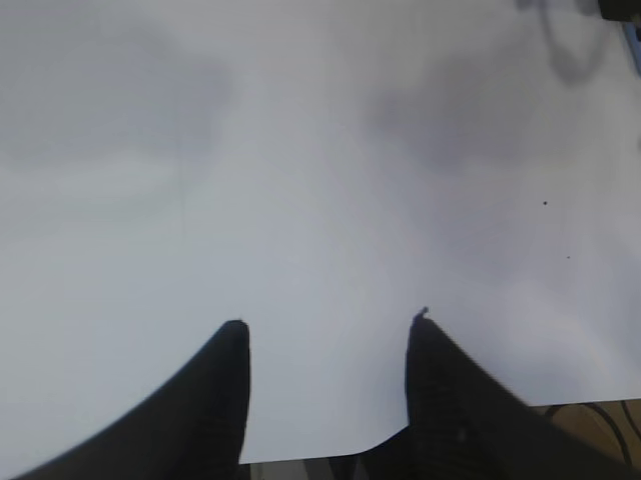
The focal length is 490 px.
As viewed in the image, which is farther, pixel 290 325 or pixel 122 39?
pixel 290 325

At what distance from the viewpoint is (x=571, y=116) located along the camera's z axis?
1.006 feet

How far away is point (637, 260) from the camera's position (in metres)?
0.331

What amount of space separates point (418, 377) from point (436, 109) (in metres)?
0.214

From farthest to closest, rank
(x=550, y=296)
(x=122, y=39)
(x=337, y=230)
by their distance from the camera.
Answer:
(x=550, y=296) > (x=337, y=230) > (x=122, y=39)

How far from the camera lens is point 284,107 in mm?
275

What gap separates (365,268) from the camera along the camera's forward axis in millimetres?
297

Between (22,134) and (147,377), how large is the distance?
14.7 centimetres

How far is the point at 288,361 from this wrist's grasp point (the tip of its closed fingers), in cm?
18.5

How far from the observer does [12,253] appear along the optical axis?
0.261 meters

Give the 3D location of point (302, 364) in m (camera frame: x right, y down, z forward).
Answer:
(-0.011, 0.085, 0.299)

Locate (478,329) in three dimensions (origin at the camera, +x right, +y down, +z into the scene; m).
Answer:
(0.101, 0.068, 0.316)

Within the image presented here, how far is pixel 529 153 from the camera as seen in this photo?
0.305 m

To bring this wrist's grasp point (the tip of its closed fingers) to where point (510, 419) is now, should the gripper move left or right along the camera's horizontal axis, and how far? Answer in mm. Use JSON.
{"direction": "right", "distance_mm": 27}

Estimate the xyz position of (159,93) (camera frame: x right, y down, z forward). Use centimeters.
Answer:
(-8.5, -6.9, 26.2)

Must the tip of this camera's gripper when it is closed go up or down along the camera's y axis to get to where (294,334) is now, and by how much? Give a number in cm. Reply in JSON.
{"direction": "down", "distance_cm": 3.5}

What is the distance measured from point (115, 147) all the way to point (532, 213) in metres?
0.249

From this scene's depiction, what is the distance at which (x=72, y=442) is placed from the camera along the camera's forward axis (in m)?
0.279

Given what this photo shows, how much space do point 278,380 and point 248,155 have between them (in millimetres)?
135

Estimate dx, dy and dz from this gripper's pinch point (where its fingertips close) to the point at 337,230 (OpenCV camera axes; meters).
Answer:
(0.008, -0.028, 0.170)

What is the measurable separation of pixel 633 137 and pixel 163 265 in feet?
0.985

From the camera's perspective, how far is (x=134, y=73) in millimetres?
259

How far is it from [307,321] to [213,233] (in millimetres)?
77

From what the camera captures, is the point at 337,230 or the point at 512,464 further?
the point at 337,230

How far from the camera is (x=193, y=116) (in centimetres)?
26.7

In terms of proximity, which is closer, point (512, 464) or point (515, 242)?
point (512, 464)

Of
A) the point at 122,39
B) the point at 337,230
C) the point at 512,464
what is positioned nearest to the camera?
the point at 512,464
